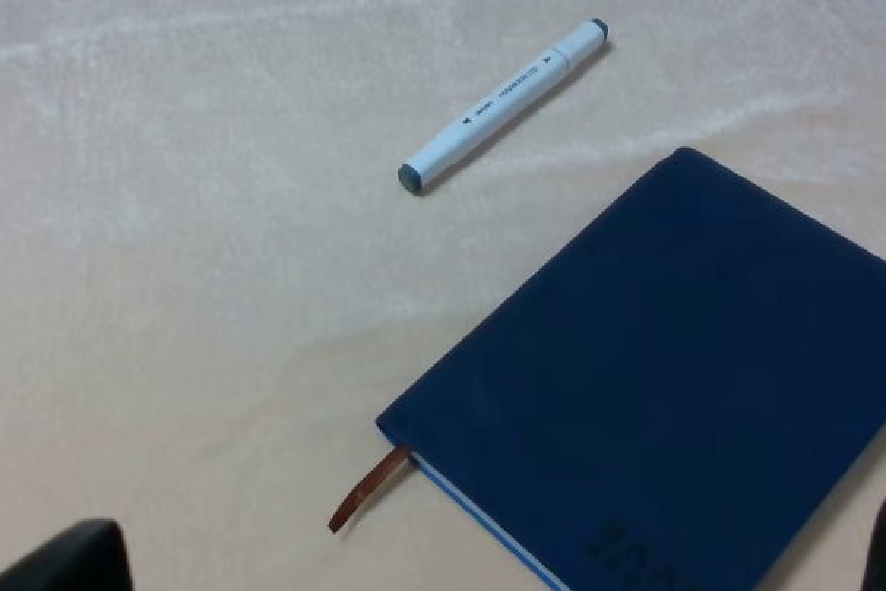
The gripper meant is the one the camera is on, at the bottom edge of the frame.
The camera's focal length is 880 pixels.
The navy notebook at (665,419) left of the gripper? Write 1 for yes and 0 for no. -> 0
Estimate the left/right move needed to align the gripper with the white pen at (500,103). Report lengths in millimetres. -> My estimate is 18 millimetres right.
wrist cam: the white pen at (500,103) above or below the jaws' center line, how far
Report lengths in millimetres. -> It's 17 millimetres up.
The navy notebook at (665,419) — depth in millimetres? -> 361 millimetres, roughly.
